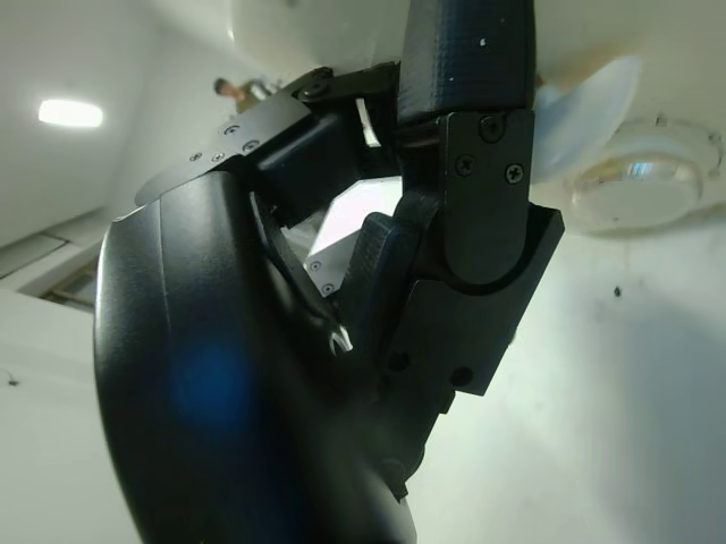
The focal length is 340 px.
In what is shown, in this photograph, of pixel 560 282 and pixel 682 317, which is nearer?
pixel 682 317

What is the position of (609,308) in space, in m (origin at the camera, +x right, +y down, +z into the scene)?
(0.104, 0.019, 0.136)

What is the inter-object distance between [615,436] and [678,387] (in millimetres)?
28

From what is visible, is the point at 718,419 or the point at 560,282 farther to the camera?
the point at 560,282

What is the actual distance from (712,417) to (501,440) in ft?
0.272

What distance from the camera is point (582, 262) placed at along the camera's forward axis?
153 mm

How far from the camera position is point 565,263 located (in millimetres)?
160

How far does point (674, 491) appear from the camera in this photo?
0.101 meters

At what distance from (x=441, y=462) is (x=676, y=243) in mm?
155

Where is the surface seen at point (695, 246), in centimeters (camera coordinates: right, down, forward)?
(12.0, -0.6, 11.6)

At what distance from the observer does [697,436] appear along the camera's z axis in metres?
0.101

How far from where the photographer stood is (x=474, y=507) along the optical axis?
0.162 m

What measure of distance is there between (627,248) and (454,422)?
0.124 meters

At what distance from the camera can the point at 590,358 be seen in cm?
13.7

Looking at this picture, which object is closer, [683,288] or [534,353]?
[683,288]

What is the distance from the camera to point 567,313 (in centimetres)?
15.2

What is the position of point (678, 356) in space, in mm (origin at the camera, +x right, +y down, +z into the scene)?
(109, 31, 111)

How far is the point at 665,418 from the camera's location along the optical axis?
10.9 cm

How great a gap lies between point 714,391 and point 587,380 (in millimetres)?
40

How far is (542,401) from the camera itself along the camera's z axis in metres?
0.149
